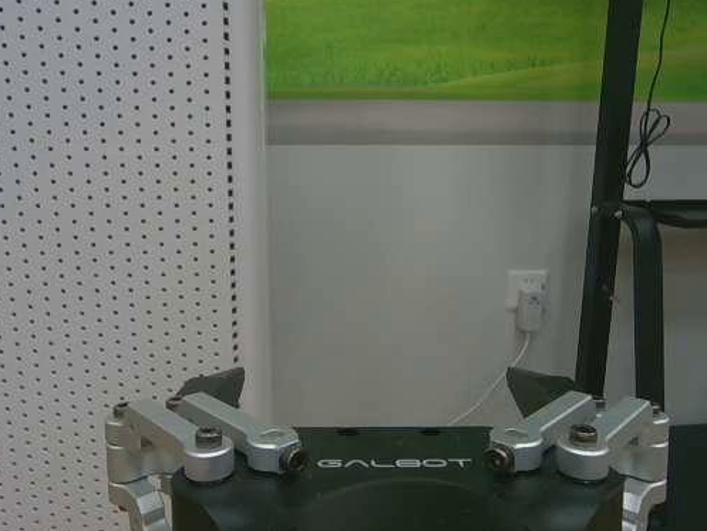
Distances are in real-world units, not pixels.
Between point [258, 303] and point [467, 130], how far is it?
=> about 658mm
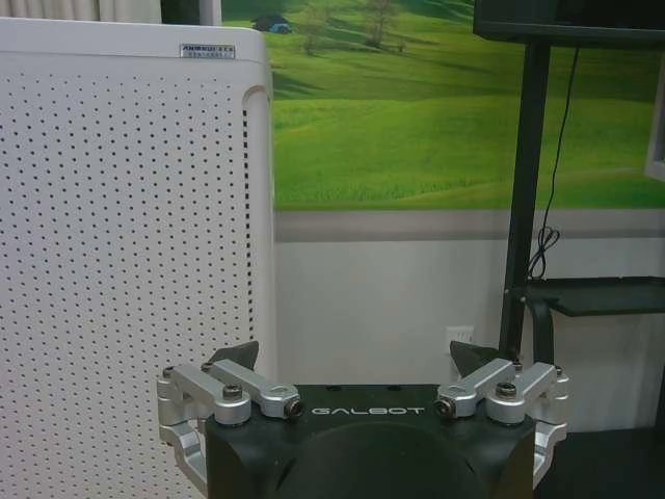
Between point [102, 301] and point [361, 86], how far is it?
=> about 794mm
